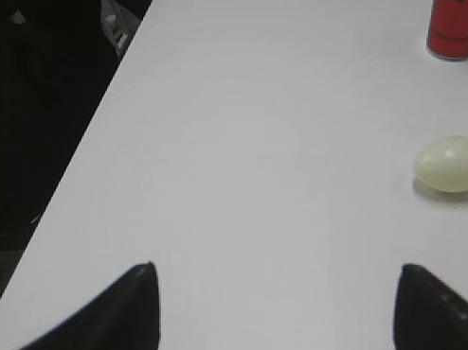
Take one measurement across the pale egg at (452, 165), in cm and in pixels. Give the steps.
Physical span ≈ 4.4 cm
Endpoints: (452, 136), (452, 193)
Span in the image = 193 − 136 = 57 px
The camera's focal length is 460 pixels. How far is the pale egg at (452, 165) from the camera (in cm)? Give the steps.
Distance = focal length × physical span ÷ span in the image = 460 × 4.4 ÷ 57 = 35.5 cm
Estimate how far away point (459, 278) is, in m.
0.34
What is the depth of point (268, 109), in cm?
46.5
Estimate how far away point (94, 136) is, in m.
0.46
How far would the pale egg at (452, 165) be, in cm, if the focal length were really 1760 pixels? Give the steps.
Distance = focal length × physical span ÷ span in the image = 1760 × 4.4 ÷ 57 = 135.9 cm
